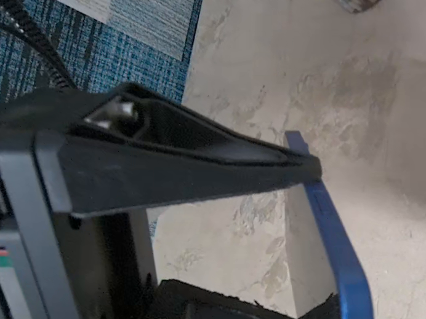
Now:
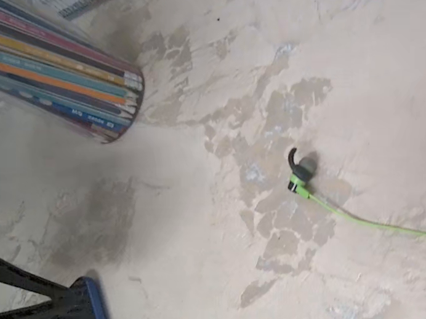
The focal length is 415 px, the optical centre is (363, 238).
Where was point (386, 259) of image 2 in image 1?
out of view
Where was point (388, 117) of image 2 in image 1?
out of view
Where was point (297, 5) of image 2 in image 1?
out of view
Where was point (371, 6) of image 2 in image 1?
out of view
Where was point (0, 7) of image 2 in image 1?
out of view
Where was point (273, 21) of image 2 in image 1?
out of view
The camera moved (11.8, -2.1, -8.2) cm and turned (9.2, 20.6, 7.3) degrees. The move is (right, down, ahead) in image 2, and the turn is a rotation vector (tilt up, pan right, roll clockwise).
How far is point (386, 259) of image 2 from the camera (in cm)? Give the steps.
Same point in image 1: out of view, so can't triangulate
Depth by eye: about 27.1 cm
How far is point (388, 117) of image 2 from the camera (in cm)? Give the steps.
Same point in image 1: out of view, so can't triangulate
Depth by eye: about 29.4 cm
